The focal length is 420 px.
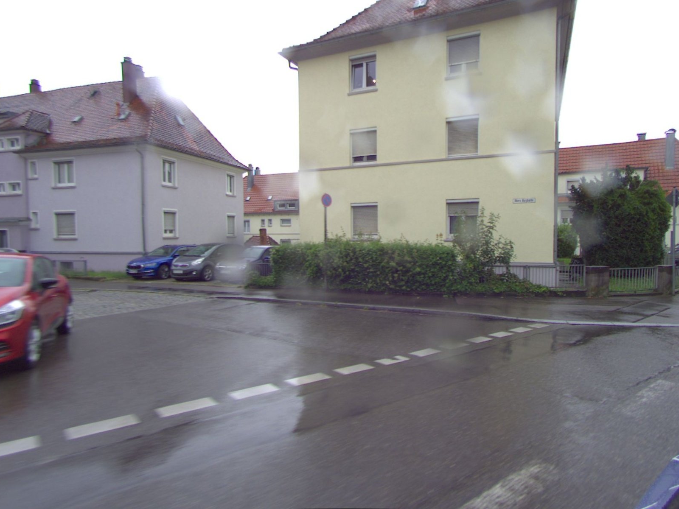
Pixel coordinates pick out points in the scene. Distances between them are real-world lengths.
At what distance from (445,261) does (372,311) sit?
10.3 feet

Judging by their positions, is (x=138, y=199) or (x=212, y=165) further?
(x=212, y=165)

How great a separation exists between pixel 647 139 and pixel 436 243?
1340 inches

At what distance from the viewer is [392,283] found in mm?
12368

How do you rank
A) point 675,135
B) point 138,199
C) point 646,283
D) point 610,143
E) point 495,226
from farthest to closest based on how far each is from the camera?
1. point 610,143
2. point 675,135
3. point 138,199
4. point 646,283
5. point 495,226

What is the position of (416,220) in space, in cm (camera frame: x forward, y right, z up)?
(1553, 286, 121)

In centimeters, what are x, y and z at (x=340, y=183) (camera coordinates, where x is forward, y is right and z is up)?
(1681, 6, 272)

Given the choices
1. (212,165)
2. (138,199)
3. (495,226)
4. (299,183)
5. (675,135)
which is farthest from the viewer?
(675,135)

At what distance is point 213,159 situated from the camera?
26285mm

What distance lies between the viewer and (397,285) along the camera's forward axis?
488 inches

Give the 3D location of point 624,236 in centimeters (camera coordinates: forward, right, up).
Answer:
(1678, 1150, 72)

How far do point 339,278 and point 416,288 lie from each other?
95.9 inches

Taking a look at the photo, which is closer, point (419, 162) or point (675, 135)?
point (419, 162)

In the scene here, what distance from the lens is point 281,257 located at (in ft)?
46.5

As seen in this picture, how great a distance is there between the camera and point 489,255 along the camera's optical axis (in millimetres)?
11825

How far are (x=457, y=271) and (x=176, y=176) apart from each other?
697 inches

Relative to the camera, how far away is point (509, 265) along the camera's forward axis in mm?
11927

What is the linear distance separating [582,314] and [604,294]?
3595 millimetres

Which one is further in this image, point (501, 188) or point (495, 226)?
point (501, 188)

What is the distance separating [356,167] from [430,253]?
5867mm

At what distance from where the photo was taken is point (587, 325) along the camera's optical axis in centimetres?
825

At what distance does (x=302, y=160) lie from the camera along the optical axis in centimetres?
1753

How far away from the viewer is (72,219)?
23272 millimetres
